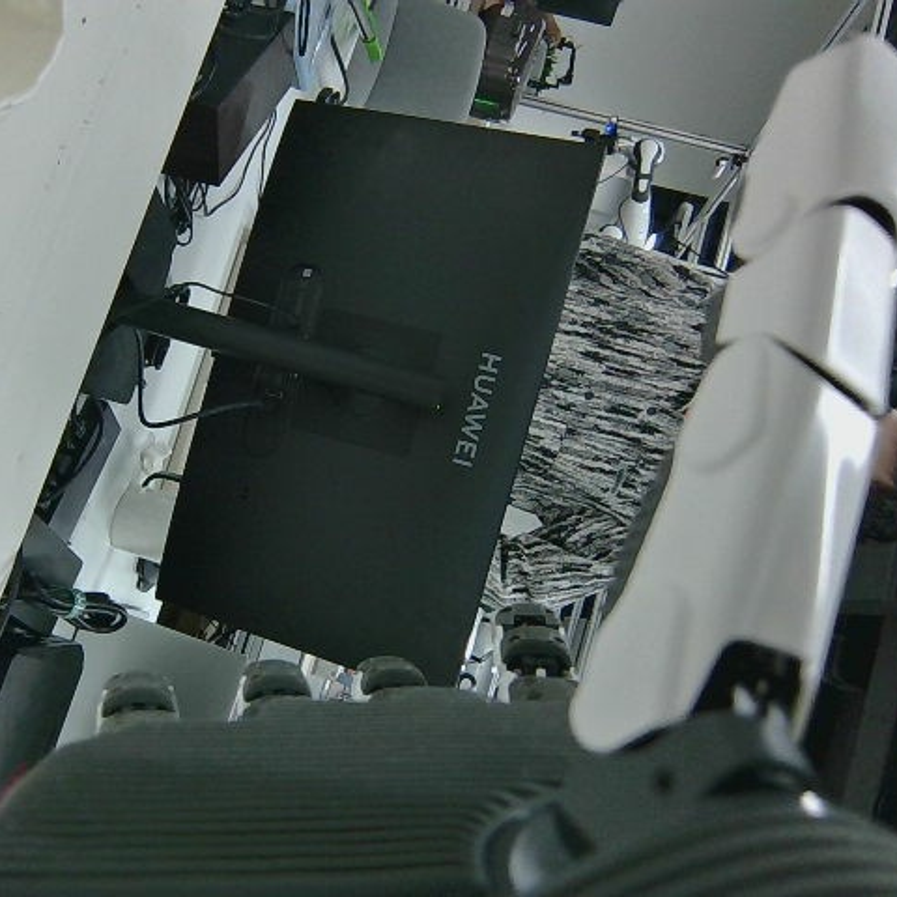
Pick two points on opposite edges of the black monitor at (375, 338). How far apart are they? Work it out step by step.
Physical span ≈ 52.5 cm
Opposite edges: (291, 646), (435, 121)
Span in the image = √((435 − 291)² + (646 − 121)²) = 544 px
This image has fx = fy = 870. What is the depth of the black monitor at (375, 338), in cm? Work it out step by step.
Depth = focal length × physical span ÷ span in the image = 870 × 52.5 ÷ 544 = 84.0 cm
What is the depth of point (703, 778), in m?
0.08
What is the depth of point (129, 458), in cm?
100.7
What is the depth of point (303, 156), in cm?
87.3
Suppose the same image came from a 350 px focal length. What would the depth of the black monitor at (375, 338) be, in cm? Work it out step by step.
Depth = focal length × physical span ÷ span in the image = 350 × 52.5 ÷ 544 = 33.8 cm
